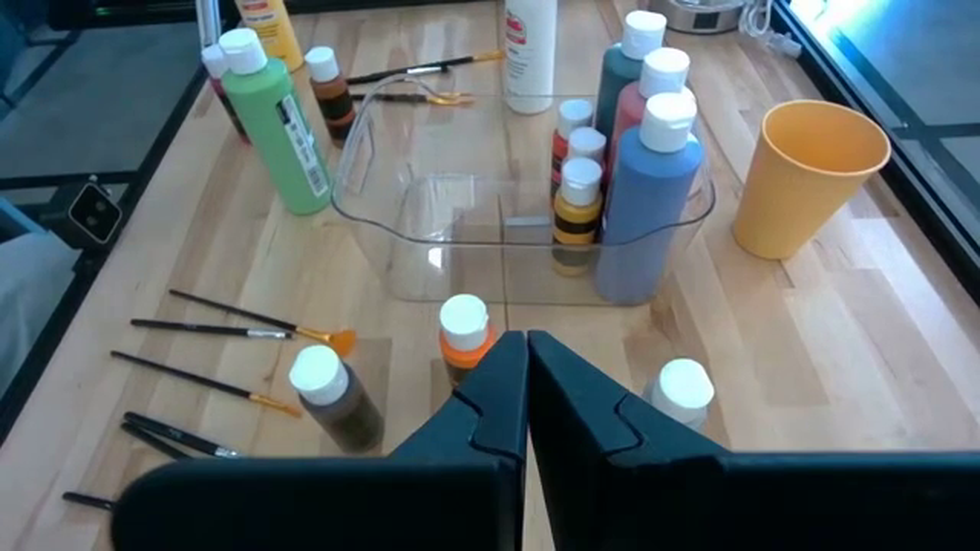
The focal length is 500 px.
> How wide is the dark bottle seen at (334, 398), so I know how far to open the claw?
approximately 0.03 metres
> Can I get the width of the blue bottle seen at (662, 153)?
approximately 0.04 metres
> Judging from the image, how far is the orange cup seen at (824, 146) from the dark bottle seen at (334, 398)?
approximately 0.39 metres
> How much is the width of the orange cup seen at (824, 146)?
approximately 0.07 metres
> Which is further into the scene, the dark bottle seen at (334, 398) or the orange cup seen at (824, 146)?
the orange cup
